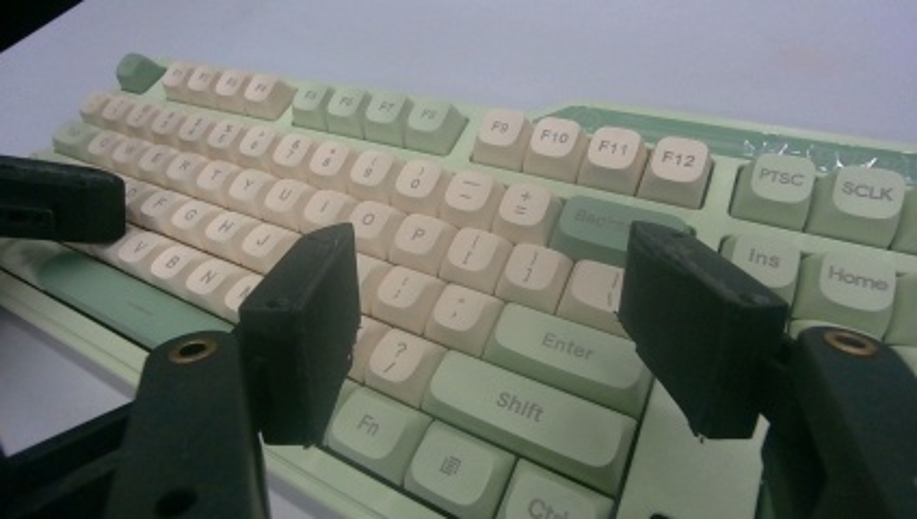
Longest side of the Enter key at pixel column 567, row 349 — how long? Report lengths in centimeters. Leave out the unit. 3.9
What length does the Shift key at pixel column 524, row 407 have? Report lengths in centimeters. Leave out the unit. 4.9
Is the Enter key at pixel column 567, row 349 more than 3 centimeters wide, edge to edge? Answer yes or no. No
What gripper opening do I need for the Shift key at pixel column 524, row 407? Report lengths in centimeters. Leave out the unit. 1.7
